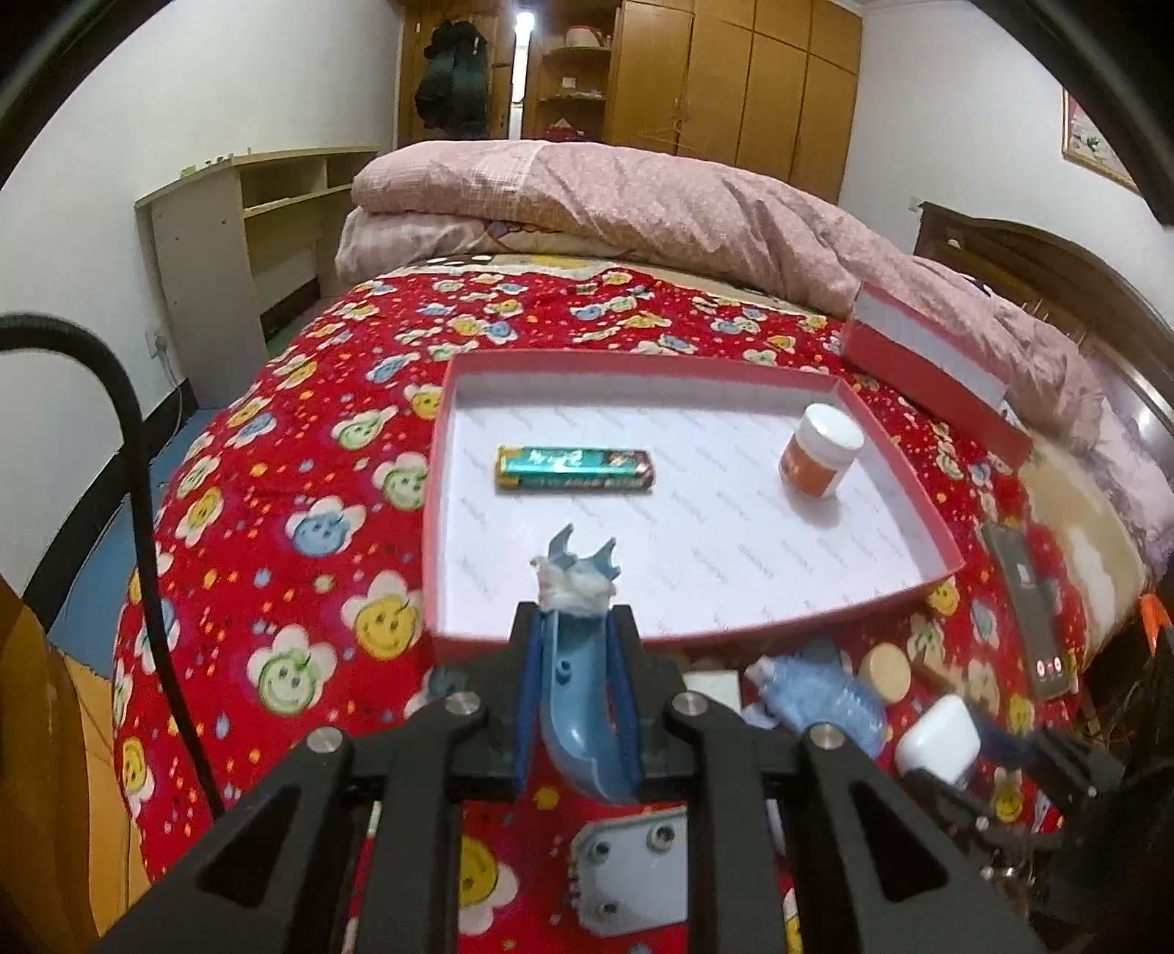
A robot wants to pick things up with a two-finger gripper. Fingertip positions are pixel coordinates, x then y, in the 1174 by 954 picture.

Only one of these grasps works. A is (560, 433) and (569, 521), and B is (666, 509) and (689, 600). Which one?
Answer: A

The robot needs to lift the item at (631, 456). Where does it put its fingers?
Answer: [[571, 445], [580, 505]]

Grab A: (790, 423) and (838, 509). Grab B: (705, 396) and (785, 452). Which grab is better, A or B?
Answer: A

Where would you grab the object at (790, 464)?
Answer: [[773, 433], [852, 492]]

